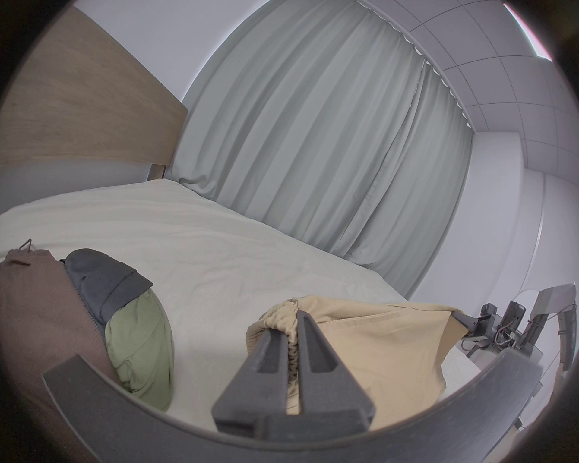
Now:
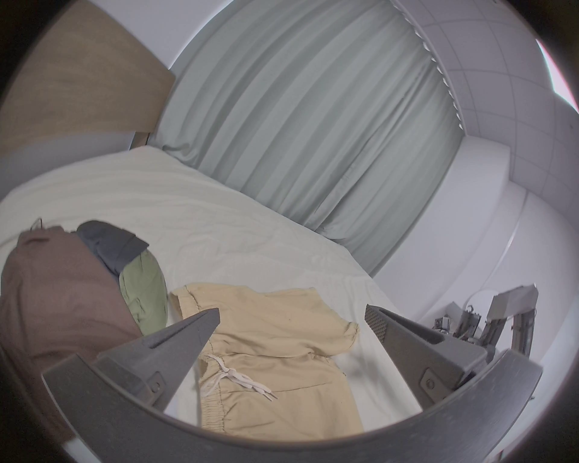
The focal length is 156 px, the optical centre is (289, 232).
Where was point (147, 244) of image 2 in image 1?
[150, 283]
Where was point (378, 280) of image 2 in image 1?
[414, 301]
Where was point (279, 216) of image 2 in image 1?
[305, 245]
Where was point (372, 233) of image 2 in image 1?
[403, 252]
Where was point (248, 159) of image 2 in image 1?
[267, 188]
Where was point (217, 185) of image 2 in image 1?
[237, 216]
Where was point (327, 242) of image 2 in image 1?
[358, 269]
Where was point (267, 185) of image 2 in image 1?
[289, 213]
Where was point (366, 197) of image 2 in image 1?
[392, 215]
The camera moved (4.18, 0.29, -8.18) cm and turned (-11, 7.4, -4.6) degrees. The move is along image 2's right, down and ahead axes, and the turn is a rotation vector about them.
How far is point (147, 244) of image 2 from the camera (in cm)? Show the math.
In image 1: (150, 283)
Lens distortion: too large to triangulate
Depth ~ 25.2 cm
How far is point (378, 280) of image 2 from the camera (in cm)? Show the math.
In image 1: (414, 301)
Lens distortion: too large to triangulate
Depth ~ 193.9 cm
